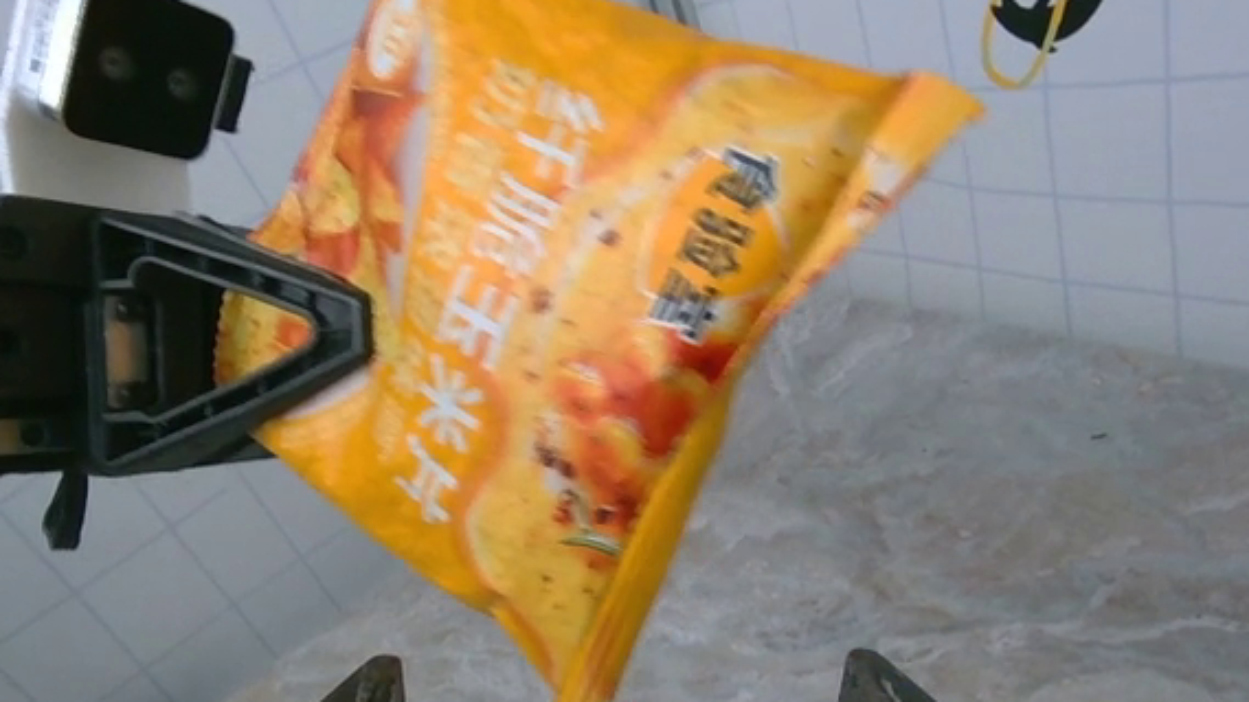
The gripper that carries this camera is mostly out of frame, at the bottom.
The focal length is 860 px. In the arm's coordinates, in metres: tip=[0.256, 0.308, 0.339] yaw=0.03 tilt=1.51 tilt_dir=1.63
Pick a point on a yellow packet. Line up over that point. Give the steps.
Yellow packet: at (580, 196)
Where the gripper would land: below the picture
Gap right in the picture ≈ 0.005 m
Gap up in the picture ≈ 0.081 m
Picture right, in the arm's axes = (cos(yaw), sin(yaw)) = (cos(0.03), sin(0.03)) = (1.000, 0.030)
Picture up, in the arm's axes = (-sin(yaw), cos(yaw)) = (-0.030, 1.000)
Move = gap right * picture right + gap up * picture up = 0.005 * (1.000, 0.030) + 0.081 * (-0.030, 1.000) = (0.003, 0.081) m
New position = tip + move = (0.256, 0.308) + (0.003, 0.081) = (0.259, 0.389) m
Distance to move = sqrt(0.003^2 + 0.081^2) = 0.081 m
Lined up to begin with (within 0.02 m)? 0.081 >= 0.02, so no
